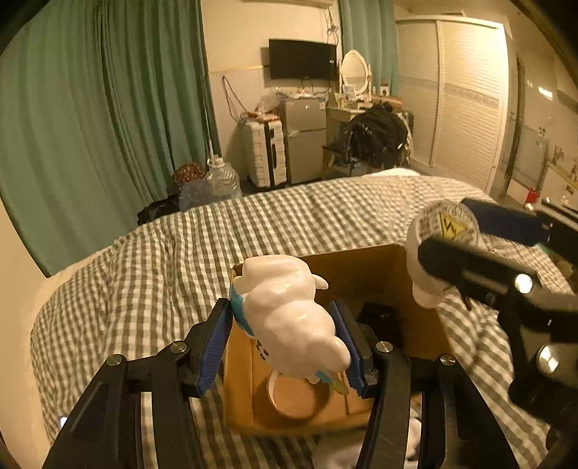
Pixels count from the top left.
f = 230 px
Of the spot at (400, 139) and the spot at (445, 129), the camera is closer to the spot at (400, 139).
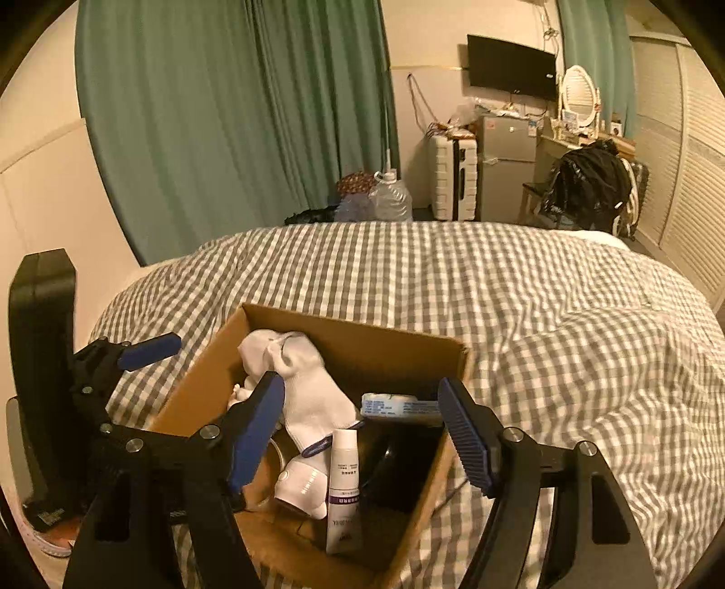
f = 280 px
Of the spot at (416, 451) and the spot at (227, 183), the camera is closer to the spot at (416, 451).
